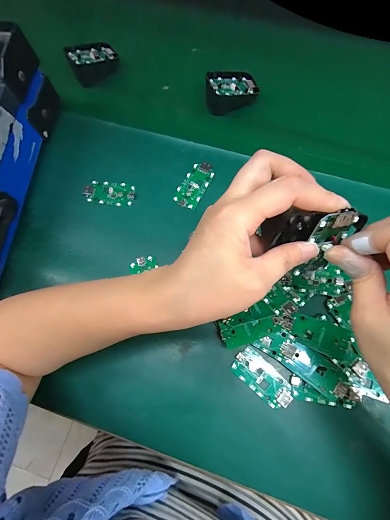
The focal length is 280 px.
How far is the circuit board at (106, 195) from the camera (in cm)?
35.1
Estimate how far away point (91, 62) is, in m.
0.39
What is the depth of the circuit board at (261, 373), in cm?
28.1
